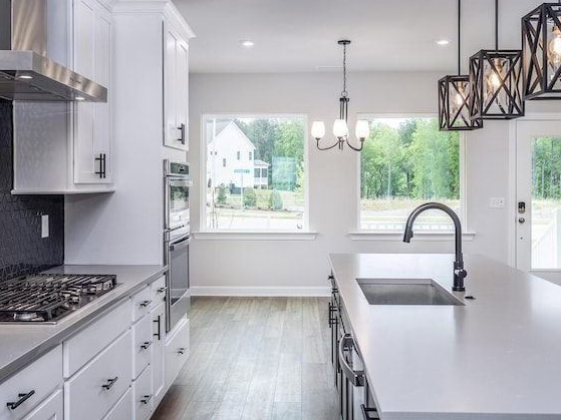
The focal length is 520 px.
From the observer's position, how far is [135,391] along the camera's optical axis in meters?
2.55

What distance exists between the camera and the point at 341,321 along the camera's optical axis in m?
2.61

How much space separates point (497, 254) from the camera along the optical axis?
20.1 feet

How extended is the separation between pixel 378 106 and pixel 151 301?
4206 mm

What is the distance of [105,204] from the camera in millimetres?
3108

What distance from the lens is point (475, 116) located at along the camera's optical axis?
8.43ft

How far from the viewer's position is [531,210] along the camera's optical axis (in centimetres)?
604

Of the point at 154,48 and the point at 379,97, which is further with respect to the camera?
the point at 379,97

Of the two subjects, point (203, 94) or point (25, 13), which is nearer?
point (25, 13)

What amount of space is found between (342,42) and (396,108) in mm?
1605

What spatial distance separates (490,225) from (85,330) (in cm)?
526

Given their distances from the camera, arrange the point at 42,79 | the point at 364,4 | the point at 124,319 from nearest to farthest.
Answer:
the point at 42,79, the point at 124,319, the point at 364,4

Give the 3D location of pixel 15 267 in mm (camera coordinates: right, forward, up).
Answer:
(-1351, 2625, -292)

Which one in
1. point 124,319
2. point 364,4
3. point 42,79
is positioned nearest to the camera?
point 42,79

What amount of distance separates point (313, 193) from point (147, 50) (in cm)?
346

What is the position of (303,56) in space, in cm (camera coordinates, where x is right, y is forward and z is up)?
(24, 538, 159)

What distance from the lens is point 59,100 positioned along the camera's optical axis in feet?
8.29

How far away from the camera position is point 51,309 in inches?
72.7

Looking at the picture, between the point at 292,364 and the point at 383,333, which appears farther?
the point at 292,364

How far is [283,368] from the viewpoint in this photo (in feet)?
12.7

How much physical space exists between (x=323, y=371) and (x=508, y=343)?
2.39 m

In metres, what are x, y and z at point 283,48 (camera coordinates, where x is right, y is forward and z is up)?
(0.03, 5.07, 1.58)

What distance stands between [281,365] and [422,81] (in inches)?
152
